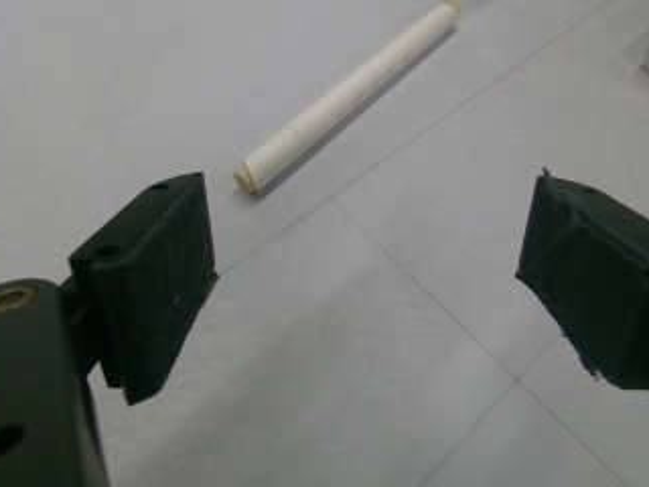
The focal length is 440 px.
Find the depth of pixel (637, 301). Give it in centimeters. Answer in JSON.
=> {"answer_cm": 6.9}
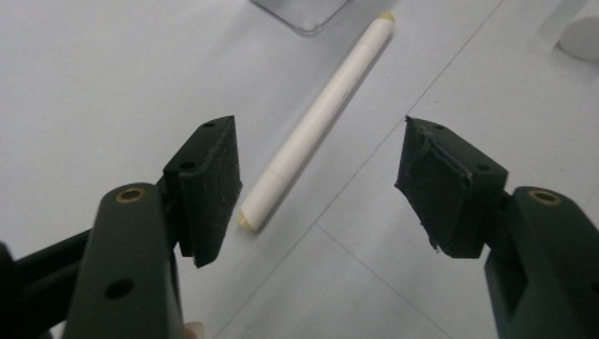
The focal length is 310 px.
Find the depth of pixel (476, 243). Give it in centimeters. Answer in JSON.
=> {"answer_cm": 7.7}
